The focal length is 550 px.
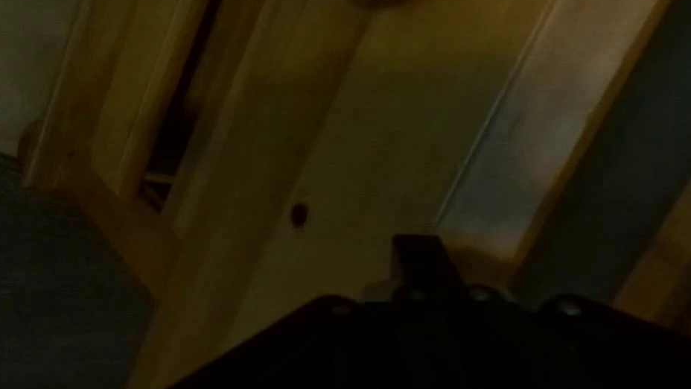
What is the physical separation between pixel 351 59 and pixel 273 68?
4.7 centimetres

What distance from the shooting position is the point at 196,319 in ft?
0.867

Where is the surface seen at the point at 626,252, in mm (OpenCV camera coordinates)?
(87, 18, 173)

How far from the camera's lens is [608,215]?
0.576 ft

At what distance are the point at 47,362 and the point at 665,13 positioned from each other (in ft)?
3.463

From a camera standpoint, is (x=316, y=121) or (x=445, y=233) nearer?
(x=445, y=233)

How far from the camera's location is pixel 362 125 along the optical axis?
212mm

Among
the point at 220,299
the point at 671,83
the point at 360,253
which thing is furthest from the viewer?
the point at 220,299

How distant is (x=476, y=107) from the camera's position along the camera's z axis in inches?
7.29

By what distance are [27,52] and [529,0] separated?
0.727m

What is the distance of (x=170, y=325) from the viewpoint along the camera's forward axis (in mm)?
278

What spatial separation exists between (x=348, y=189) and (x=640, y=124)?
0.100 m

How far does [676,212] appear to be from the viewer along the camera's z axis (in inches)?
6.62

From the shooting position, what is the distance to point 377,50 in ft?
0.692

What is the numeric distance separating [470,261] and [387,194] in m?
0.038

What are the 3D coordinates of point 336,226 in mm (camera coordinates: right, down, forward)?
(-4, 13, 214)

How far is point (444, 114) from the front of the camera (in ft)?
0.628

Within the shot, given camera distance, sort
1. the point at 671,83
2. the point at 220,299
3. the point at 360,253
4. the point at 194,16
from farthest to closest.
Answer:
the point at 194,16 > the point at 220,299 > the point at 360,253 > the point at 671,83

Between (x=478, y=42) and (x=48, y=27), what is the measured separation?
2.309 feet

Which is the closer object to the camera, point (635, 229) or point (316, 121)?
point (635, 229)

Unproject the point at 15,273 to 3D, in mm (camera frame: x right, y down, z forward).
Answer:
(-519, 125, 833)

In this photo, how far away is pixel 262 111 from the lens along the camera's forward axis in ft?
0.822

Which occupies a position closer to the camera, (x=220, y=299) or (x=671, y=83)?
(x=671, y=83)
